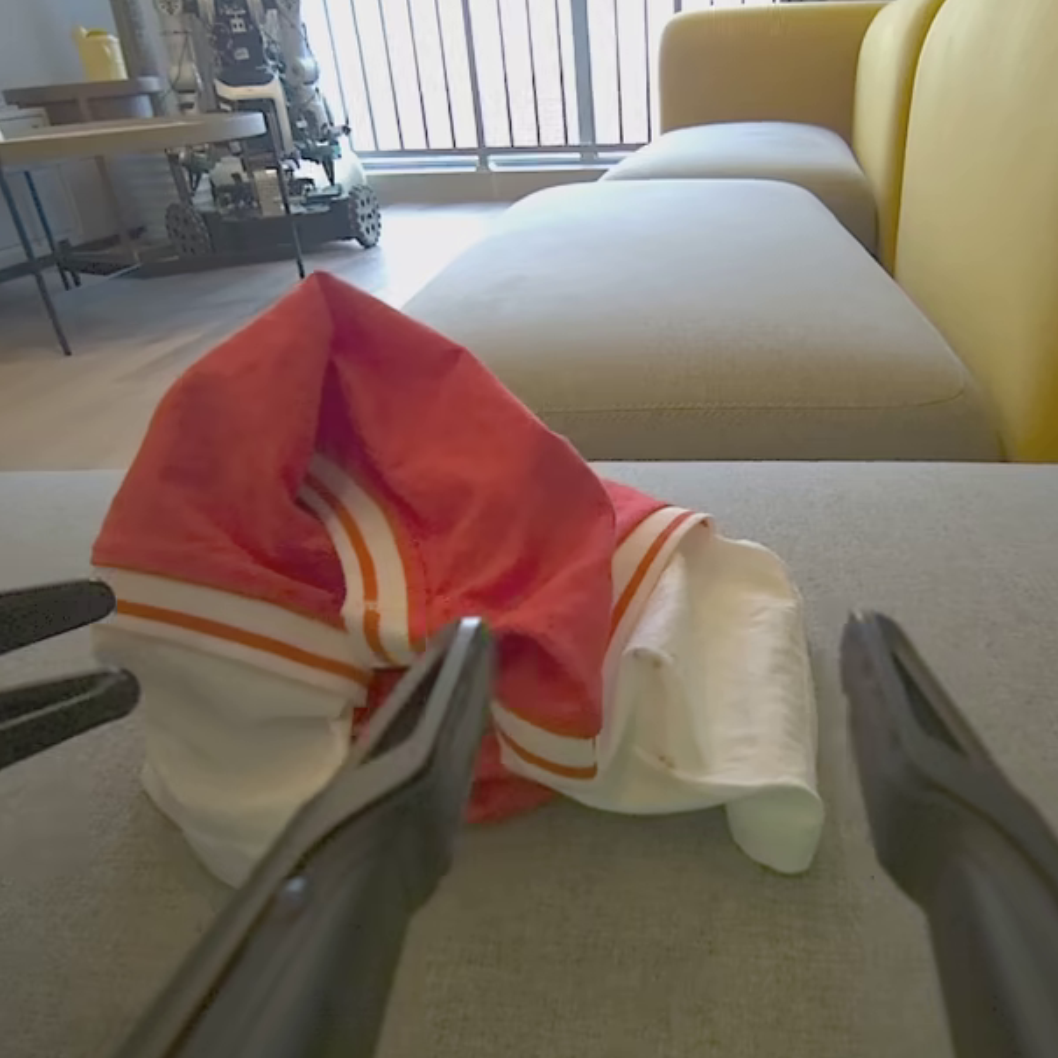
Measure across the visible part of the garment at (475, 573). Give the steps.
Physical span ≈ 19.1 cm
Edges: (109, 581), (780, 567)
Apparent span = √((780 − 109)² + (581 − 567)²) = 671 px
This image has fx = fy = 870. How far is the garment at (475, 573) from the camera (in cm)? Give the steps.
Distance from the camera = focal length × physical span / apparent span = 870 × 19.1 / 671 = 24.8 cm
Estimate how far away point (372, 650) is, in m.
0.218
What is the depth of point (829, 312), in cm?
77.7
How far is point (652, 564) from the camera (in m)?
0.281
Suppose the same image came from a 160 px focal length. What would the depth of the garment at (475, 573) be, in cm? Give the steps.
Distance from the camera = focal length × physical span / apparent span = 160 × 19.1 / 671 = 4.6 cm
